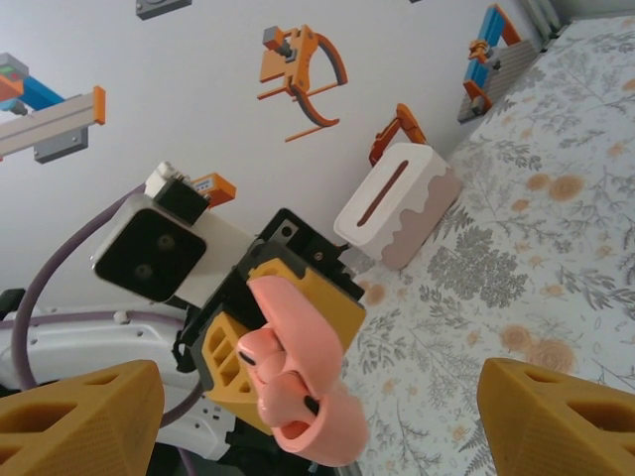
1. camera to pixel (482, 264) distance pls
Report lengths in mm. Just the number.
517
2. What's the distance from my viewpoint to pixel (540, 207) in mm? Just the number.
498
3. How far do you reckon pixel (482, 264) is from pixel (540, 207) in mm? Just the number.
101
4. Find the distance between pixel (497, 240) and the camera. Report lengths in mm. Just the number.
520
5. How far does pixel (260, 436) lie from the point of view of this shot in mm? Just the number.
467
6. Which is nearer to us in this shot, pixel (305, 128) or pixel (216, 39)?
pixel (216, 39)
